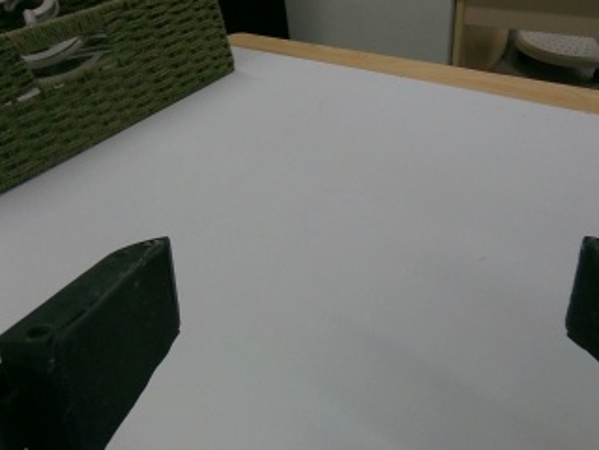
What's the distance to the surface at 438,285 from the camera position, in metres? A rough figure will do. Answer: 0.25 metres
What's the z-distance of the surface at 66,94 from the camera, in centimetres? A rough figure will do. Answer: 42 centimetres
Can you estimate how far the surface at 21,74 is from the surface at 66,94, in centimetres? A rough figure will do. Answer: 4 centimetres
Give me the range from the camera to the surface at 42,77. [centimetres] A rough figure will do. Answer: 40 centimetres
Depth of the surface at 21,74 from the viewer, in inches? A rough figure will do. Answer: 15 inches
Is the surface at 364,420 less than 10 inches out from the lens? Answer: Yes
